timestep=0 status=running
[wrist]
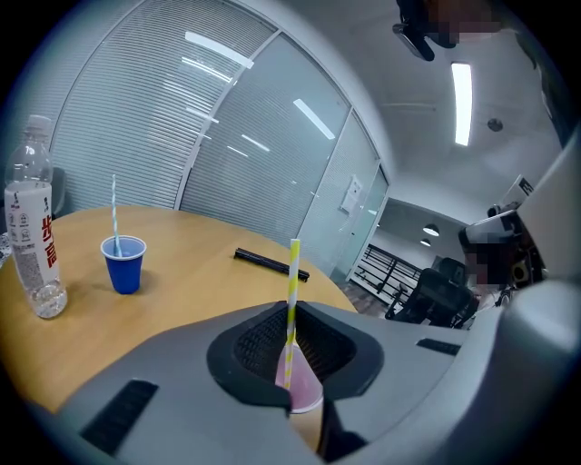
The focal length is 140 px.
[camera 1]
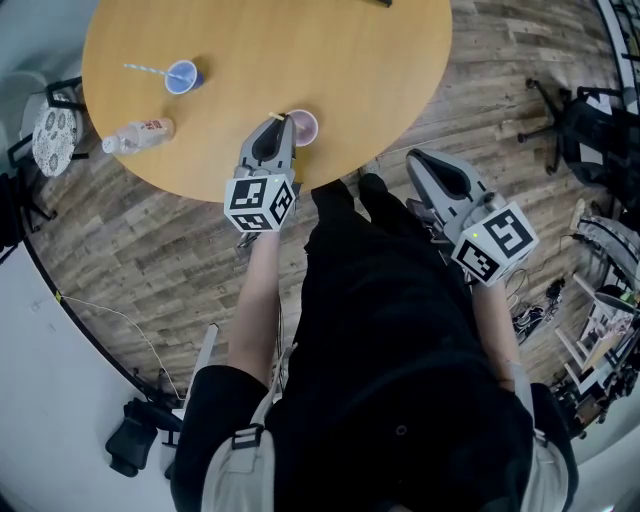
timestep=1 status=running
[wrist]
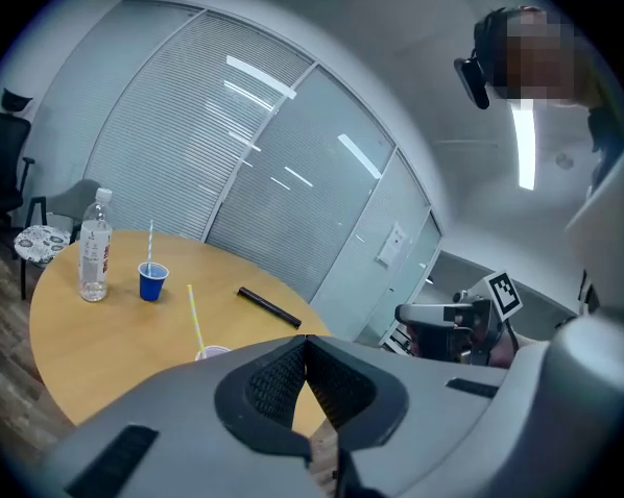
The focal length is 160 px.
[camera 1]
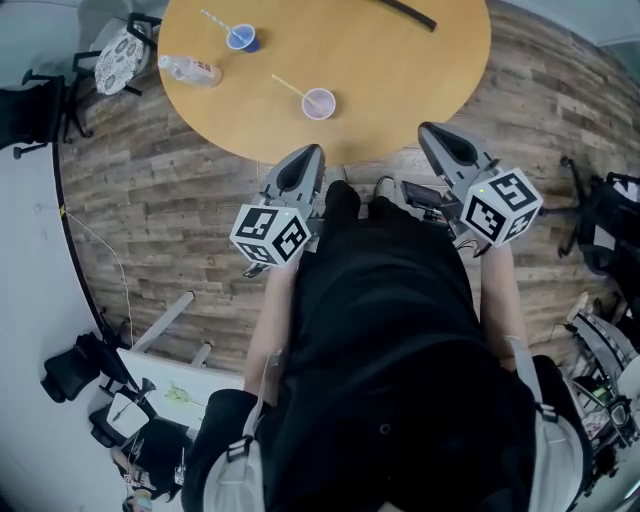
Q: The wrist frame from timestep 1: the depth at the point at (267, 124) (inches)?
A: 36.1 in
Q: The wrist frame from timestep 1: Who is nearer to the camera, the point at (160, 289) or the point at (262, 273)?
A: The point at (160, 289)
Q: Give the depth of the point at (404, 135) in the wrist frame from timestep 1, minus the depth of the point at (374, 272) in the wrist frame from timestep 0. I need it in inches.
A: -56.9 in
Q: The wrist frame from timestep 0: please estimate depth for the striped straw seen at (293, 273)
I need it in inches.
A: 4.0 in
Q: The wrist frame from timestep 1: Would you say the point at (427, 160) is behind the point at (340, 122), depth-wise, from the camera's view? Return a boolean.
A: True
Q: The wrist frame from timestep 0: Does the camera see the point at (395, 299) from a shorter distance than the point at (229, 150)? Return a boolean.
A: False
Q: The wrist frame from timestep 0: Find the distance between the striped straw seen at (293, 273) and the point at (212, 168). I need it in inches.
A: 37.7 in
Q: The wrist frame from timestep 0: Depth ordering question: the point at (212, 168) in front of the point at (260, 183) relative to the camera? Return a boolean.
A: True
